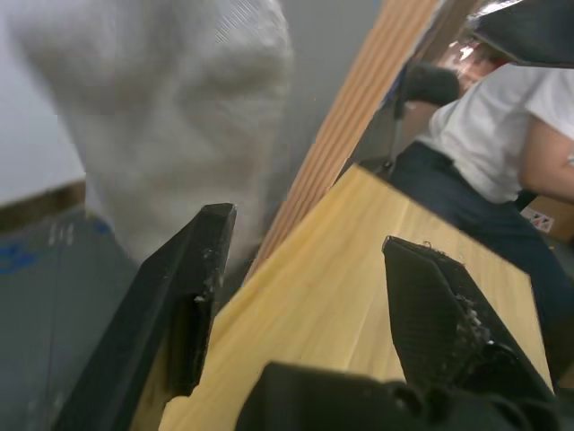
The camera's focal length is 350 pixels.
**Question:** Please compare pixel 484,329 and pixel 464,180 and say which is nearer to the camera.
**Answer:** pixel 484,329

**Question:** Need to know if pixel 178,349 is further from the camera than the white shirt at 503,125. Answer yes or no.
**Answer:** no

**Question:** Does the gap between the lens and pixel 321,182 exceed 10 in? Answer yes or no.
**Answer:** yes

